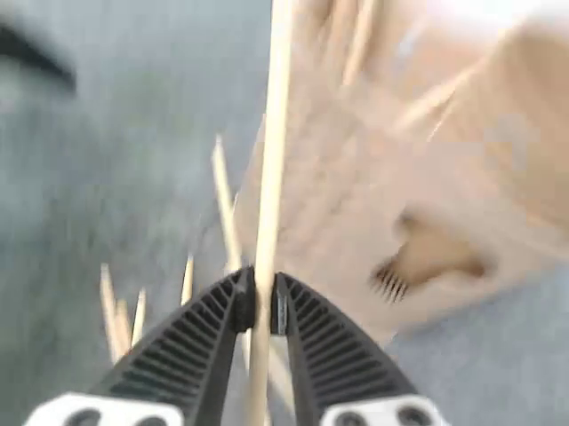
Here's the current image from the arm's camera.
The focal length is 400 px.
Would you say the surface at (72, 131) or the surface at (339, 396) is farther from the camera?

surface at (72, 131)

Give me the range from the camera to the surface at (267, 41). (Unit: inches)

14.7

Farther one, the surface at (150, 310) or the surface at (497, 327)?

surface at (497, 327)

